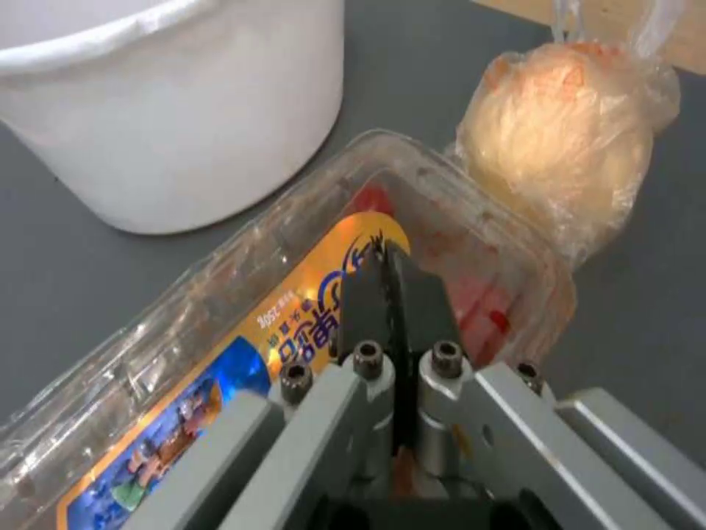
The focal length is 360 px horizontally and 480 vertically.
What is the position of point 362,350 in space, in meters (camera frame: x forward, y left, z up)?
(0.095, -0.002, -0.017)

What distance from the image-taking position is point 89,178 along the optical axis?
0.18 meters

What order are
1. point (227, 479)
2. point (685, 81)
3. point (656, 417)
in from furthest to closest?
1. point (685, 81)
2. point (656, 417)
3. point (227, 479)

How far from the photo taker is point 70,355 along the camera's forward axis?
17.3 cm

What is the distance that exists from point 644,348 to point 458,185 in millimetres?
89

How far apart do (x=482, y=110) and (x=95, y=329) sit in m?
0.21

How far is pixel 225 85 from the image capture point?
16.4 centimetres

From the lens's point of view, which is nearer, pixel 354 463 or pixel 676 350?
pixel 354 463

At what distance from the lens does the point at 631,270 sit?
0.15 metres

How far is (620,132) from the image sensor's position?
0.14m

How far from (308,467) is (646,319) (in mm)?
149

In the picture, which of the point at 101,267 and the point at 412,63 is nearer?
the point at 101,267

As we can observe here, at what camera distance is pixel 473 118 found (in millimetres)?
171

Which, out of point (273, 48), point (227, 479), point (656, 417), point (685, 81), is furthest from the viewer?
point (685, 81)

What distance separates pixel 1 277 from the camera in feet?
0.68

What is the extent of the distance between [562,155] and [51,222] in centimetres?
28.8

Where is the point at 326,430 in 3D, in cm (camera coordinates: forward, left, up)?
(6.9, 0.5, -2.4)

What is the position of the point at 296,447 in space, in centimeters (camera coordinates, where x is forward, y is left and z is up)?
(6.6, 1.1, -2.5)

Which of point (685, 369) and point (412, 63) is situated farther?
point (412, 63)

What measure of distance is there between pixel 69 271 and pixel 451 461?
21.9 cm

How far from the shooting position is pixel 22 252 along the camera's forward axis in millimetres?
214

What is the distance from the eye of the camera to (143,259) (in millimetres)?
197
